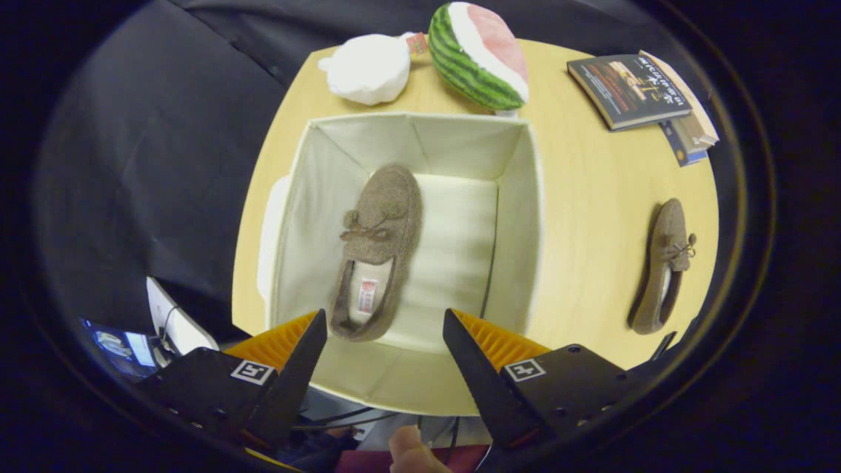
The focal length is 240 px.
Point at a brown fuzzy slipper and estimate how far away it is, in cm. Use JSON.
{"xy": [383, 222], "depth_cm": 26.1}
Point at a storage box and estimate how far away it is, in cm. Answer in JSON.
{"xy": [468, 155], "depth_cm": 22.9}
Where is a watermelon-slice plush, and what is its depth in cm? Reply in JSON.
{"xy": [478, 61], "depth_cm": 23.3}
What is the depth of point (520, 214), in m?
0.172
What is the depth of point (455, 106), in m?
0.346
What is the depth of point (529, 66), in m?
0.327
